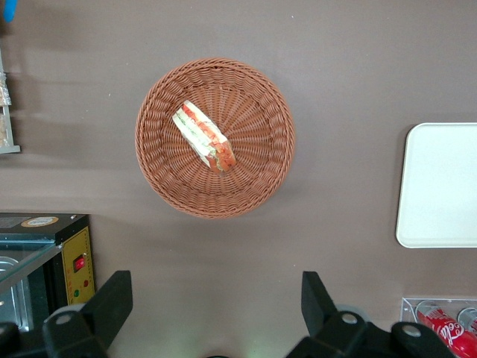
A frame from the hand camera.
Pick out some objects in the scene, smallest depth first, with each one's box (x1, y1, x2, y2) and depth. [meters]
wrapped sandwich: [172, 101, 236, 175], 0.479 m
black and yellow oven: [0, 213, 95, 331], 0.498 m
red soda can: [416, 301, 477, 358], 0.554 m
brown wicker basket: [136, 58, 294, 219], 0.558 m
plastic wrapped food: [0, 115, 8, 147], 0.560 m
white rack: [0, 51, 20, 154], 0.568 m
white tray: [397, 123, 477, 248], 0.608 m

